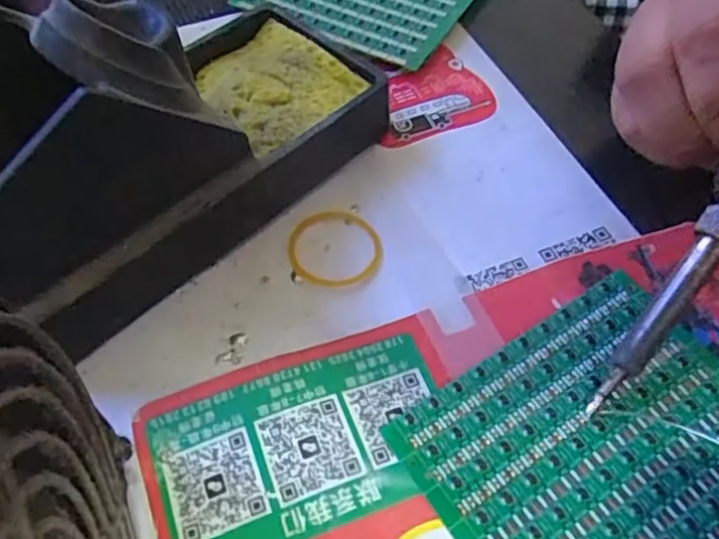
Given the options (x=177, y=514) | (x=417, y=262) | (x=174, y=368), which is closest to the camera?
(x=177, y=514)

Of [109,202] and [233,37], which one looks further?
[233,37]

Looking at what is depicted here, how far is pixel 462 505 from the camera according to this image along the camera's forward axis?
16.3 centimetres

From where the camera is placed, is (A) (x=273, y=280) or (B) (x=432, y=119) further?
(B) (x=432, y=119)

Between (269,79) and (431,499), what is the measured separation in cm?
15.6

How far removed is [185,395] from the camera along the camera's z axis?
0.175 metres

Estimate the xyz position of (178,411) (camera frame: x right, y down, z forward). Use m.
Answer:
(-0.051, 0.040, 0.173)

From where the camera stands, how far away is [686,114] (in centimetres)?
18.3

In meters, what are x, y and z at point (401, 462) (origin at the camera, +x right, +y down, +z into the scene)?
(0.011, 0.051, 0.168)

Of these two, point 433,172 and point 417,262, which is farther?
point 433,172

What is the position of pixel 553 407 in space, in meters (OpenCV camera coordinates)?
(0.054, 0.038, 0.178)

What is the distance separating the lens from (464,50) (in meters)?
0.270

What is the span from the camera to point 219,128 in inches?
7.18

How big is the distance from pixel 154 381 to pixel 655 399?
0.474 feet

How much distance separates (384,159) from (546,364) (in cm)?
9.9

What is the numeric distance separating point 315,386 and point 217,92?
0.118 meters

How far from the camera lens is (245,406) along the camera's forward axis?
0.570 feet

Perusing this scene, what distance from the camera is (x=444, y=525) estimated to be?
161 mm

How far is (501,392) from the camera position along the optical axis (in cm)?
18.0

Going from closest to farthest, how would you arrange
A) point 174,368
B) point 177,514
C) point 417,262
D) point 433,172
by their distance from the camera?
1. point 177,514
2. point 174,368
3. point 417,262
4. point 433,172

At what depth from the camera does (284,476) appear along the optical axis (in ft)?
0.541

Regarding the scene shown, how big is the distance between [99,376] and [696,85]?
0.191 m

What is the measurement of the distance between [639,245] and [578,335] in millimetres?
47
